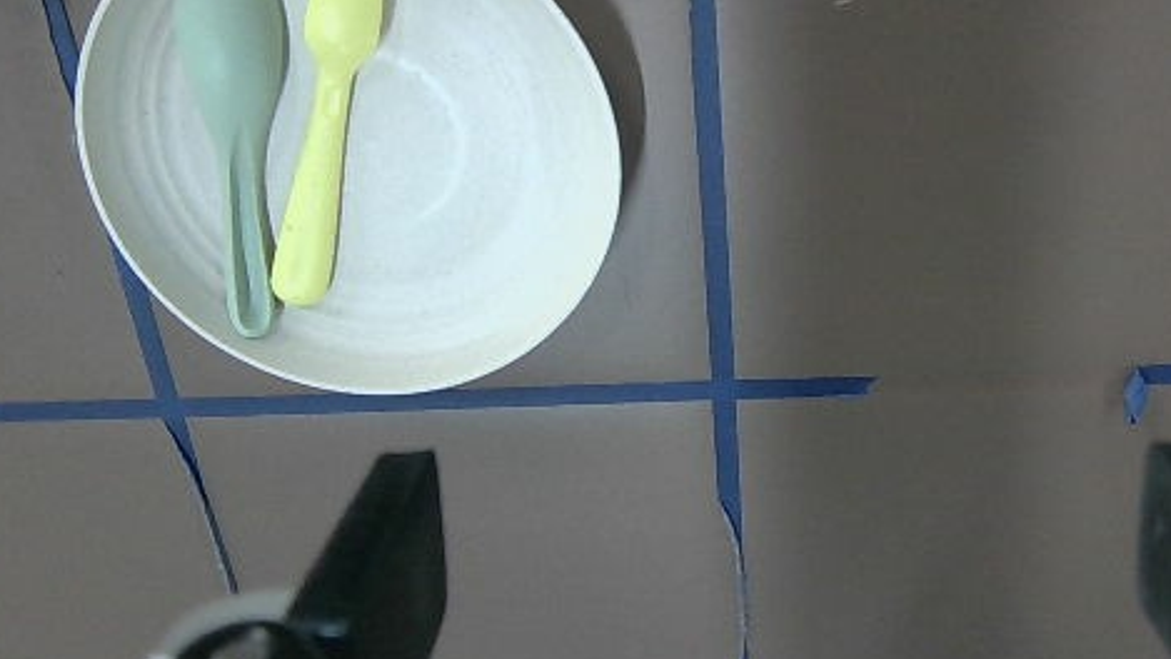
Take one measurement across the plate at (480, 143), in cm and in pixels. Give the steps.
True span ≈ 19.8 cm
Opposite edges: (96, 15), (597, 265)
Span in pixels = √((597 - 96)² + (265 - 15)²) = 560 px
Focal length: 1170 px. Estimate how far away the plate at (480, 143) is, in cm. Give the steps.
Distance from the camera = focal length × true span / span in pixels = 1170 × 19.8 / 560 = 41.4 cm
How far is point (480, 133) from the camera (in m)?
0.44
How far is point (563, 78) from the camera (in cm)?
42.5
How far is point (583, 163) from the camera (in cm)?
43.5
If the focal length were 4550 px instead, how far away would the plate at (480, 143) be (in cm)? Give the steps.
Distance from the camera = focal length × true span / span in pixels = 4550 × 19.8 / 560 = 160.9 cm
